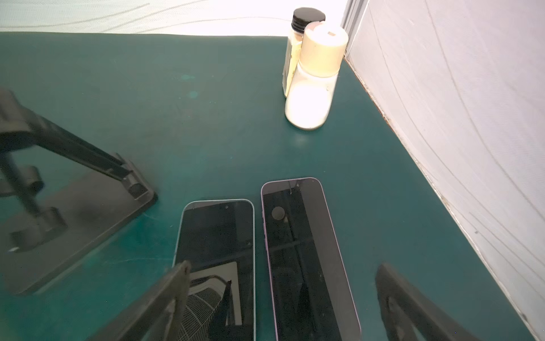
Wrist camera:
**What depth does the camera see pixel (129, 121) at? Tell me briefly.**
Roughly 25.0 centimetres from the viewpoint.

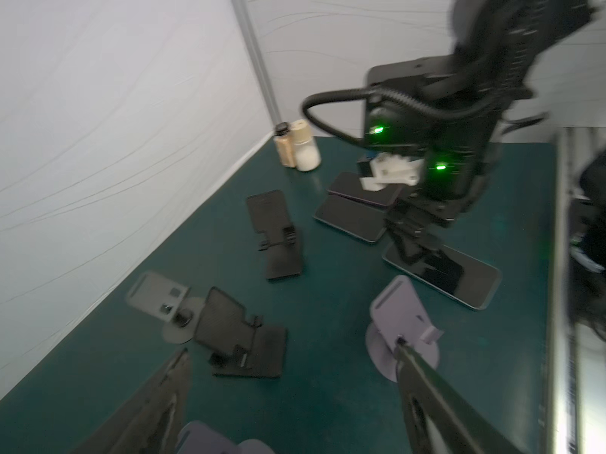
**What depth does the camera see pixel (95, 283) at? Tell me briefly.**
Roughly 55.0 centimetres from the viewpoint.

